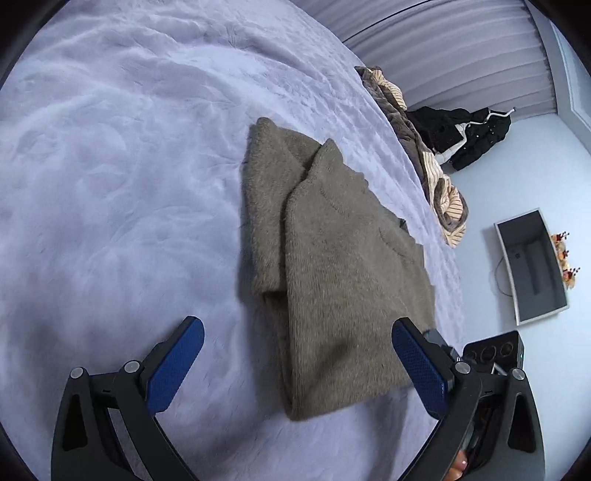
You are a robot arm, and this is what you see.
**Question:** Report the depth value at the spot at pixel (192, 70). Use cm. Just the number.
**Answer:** 14.4

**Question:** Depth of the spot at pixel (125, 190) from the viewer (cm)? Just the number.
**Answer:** 10.2

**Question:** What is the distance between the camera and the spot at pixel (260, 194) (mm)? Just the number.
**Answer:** 169

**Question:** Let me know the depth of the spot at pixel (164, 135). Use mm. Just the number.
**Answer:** 127

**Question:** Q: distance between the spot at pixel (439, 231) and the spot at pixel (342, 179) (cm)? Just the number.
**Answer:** 51.0

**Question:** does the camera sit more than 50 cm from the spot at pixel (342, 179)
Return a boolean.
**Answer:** false

